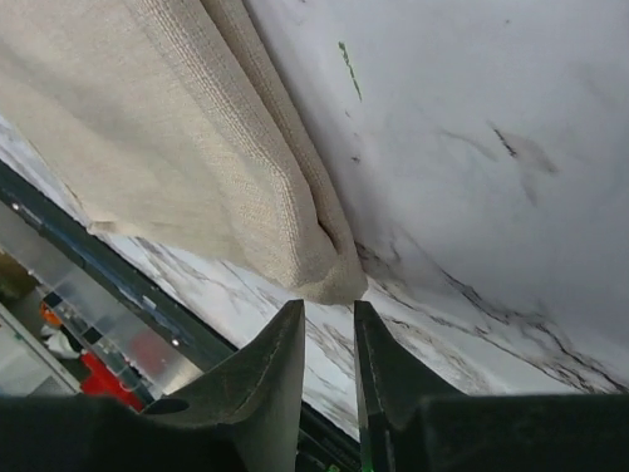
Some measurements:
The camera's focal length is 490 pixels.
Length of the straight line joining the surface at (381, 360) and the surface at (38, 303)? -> Around 107.6 inches, point to point.
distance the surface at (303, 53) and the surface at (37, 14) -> Best guess: 5.0 inches.
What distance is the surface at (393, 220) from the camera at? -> Roughly 5.2 inches.
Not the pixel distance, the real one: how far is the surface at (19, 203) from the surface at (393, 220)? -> Straight line: 20.1 inches.
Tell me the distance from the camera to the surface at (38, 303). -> I'd estimate 96.7 inches.
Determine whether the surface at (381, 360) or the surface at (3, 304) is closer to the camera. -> That would be the surface at (381, 360).
